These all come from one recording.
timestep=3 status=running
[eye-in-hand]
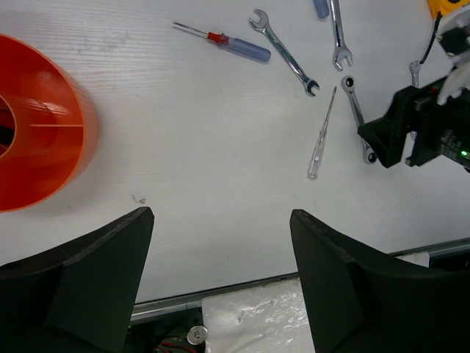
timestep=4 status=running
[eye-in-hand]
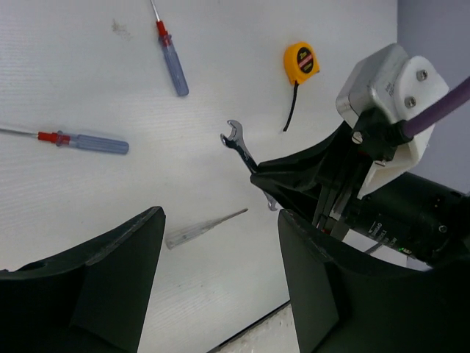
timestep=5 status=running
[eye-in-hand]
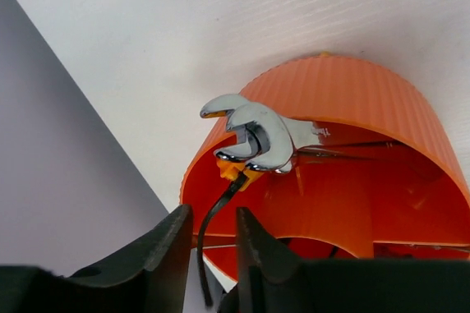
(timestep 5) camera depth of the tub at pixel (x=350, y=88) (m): 0.143
